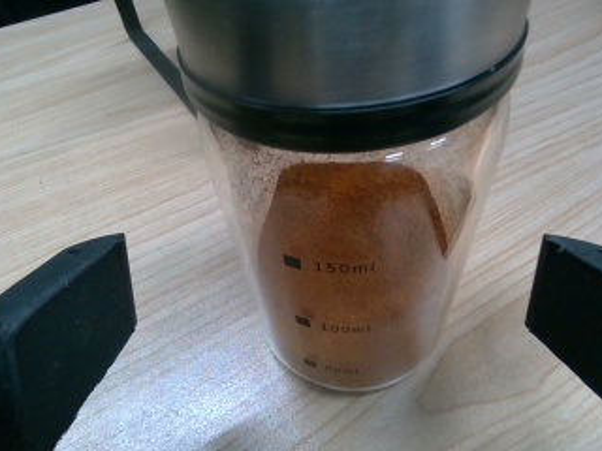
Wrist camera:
Question: Estimate the distance that separates the spot at pixel (x=46, y=207) and the spot at pixel (x=369, y=431). (Unit: cm) Reply in plain English.
Answer: Roughly 11.5 cm.

Question: Tell me if the spot at pixel (x=177, y=324) is nearer to the camera than 20 cm. (Y/N)
Answer: Y

Question: If I'm looking through this camera, how far away is the spot at pixel (x=179, y=192), in cm? Reply in plain English.
Answer: Its depth is about 12.8 cm.

Question: Checking: how far is the spot at pixel (x=531, y=205) from my camera right now, in cm? Reply in plain English.
Answer: About 11.4 cm from the camera.

Question: What is the depth value of the spot at pixel (x=420, y=433), in cm? Reply in plain English.
Answer: I'd estimate 7.6 cm.

